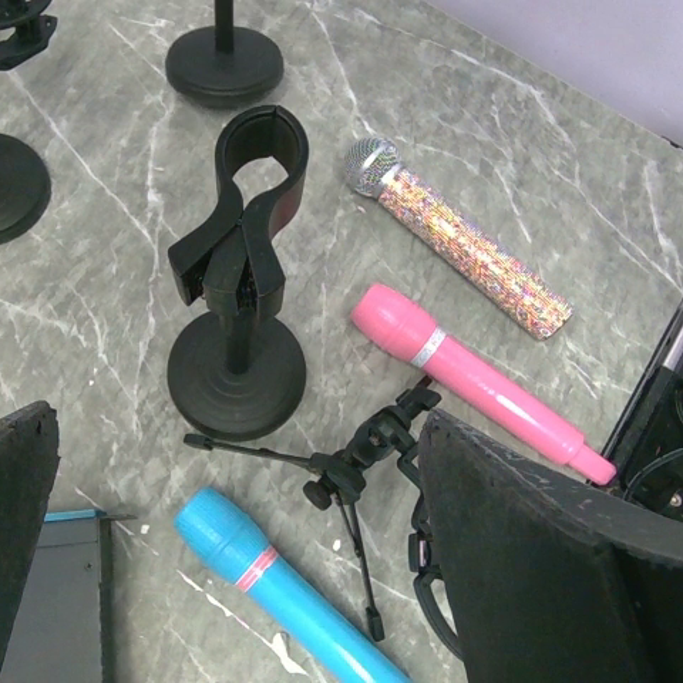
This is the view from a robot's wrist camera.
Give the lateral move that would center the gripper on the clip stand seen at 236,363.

Estimate: 15 millimeters left.

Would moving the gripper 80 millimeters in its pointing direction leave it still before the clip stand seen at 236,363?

yes

